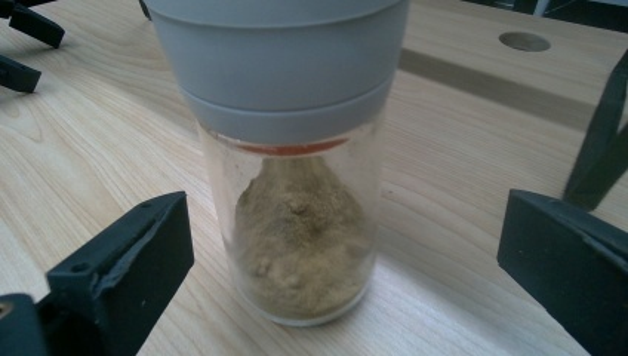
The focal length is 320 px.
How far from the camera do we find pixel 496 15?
1.118ft

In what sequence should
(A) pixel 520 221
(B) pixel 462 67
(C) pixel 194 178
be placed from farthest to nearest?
(B) pixel 462 67 > (C) pixel 194 178 > (A) pixel 520 221

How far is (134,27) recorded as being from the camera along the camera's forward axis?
1.129ft

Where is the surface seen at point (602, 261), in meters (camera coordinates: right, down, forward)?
(0.055, 0.016, 0.060)

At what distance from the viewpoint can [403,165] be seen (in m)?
0.179

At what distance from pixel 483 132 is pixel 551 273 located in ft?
0.489

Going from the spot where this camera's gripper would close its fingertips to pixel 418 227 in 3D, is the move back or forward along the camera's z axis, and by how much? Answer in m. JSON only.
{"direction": "forward", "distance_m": 0.034}

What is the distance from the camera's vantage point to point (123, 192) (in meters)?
0.185

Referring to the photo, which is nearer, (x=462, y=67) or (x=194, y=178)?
(x=194, y=178)

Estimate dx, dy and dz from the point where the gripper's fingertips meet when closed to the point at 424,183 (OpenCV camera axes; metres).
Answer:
(0.049, -0.004, 0.056)

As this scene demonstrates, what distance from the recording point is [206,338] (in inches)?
4.58

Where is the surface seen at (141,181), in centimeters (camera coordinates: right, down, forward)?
(-10.2, 0.2, 19.0)

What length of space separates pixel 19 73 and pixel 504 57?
0.391 m

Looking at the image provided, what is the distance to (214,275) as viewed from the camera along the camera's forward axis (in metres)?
0.132

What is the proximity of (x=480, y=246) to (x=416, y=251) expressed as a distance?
0.091 ft

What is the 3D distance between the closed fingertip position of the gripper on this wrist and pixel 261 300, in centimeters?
4.8

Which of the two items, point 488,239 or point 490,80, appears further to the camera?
point 490,80

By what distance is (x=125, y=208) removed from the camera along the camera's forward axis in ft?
0.578

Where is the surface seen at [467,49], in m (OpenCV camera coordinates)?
(0.136, -0.113, 0.284)

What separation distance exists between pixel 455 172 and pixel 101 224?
19.1cm

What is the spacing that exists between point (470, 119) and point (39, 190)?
27.0 centimetres

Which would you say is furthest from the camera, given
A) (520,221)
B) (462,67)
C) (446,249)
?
(462,67)

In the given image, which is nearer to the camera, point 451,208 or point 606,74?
point 451,208

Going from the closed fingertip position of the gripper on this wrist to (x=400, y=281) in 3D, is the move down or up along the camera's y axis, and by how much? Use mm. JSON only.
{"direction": "down", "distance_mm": 35}

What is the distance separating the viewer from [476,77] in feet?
0.819

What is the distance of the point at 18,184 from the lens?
0.191 m

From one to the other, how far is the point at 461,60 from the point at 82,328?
0.977ft
